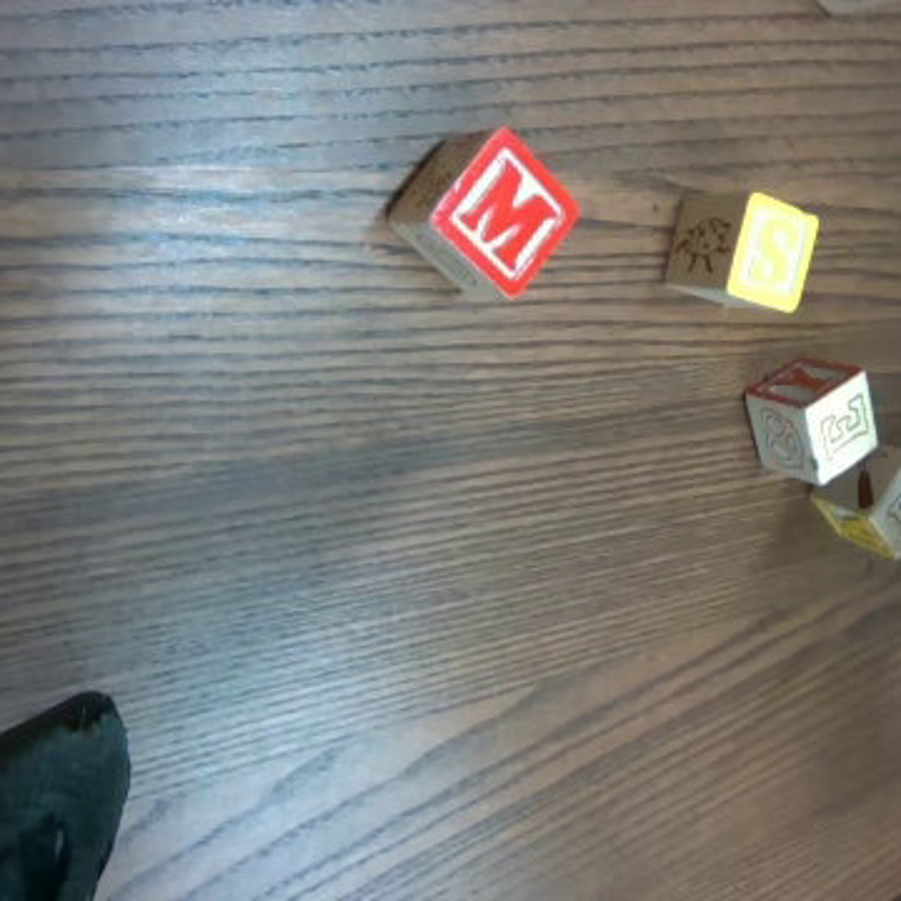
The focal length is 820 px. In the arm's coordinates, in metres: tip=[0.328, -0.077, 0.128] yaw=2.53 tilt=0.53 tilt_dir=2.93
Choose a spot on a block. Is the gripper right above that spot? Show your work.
Block: at (742, 239)
Where the gripper would land: (279, 460)
Error right in the picture ≈ 0.127 m
Error up in the picture ≈ 0.058 m
Picture right, in the arm's axes = (cos(yaw), sin(yaw)) = (cos(2.53), sin(2.53)) = (-0.819, 0.574)
Picture up, in the arm's axes = (-sin(yaw), cos(yaw)) = (-0.574, -0.819)
Move = error right * picture right + error up * picture up = 0.127 * (-0.819, 0.574) + 0.058 * (-0.574, -0.819) = (-0.137, 0.025) m
Target = tip + move = (0.328, -0.077) + (-0.137, 0.025) = (0.191, -0.052) m
Length of the move = sqrt((-0.137)^2 + 0.025^2) = 0.139 m
Lined up (within 0.02 m)? 0.139 >= 0.02, so no
